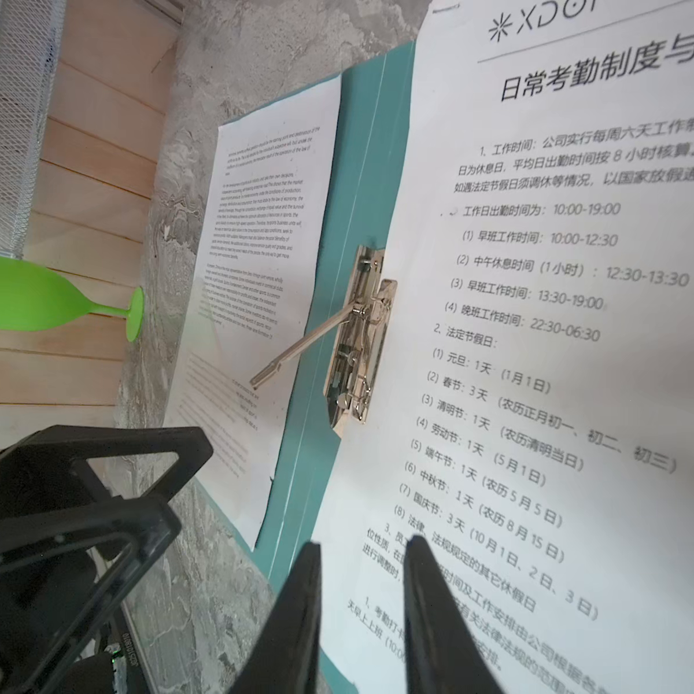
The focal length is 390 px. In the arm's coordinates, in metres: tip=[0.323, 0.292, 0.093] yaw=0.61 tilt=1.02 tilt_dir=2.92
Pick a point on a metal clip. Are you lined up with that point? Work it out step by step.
Metal clip: at (359, 321)
Going straight down, the gripper lands at: (495, 516)
Offset right in the image: about -0.067 m
Offset up in the image: about 0.082 m
Image right, in the arm's axes = (cos(yaw), sin(yaw)) = (cos(0.61), sin(0.61)) = (0.820, 0.573)
Image up, in the arm's axes = (-sin(yaw), cos(yaw)) = (-0.573, 0.820)
Move = offset right * image right + offset up * image up = -0.067 * (0.820, 0.573) + 0.082 * (-0.573, 0.820) = (-0.102, 0.029) m
New position = tip + move = (0.323, 0.292) + (-0.102, 0.029) = (0.221, 0.321) m
Length of the move = sqrt((-0.102)^2 + 0.029^2) = 0.106 m
Lined up (within 0.02 m)? 0.106 >= 0.02, so no
